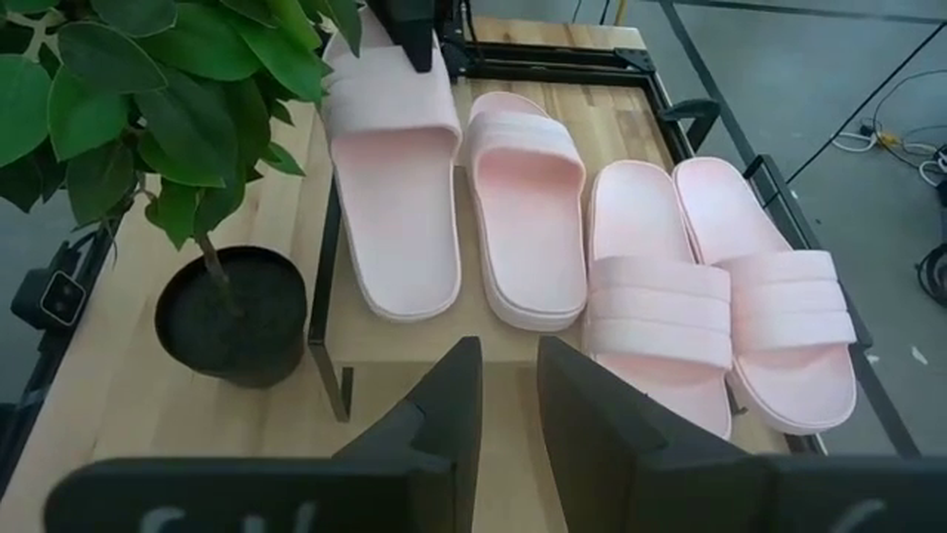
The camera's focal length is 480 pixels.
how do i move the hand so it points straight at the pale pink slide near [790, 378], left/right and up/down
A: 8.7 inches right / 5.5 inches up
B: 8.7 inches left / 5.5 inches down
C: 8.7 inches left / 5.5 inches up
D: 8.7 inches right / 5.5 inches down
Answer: D
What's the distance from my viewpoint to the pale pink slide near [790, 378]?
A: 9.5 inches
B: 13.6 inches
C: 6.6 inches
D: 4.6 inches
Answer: B
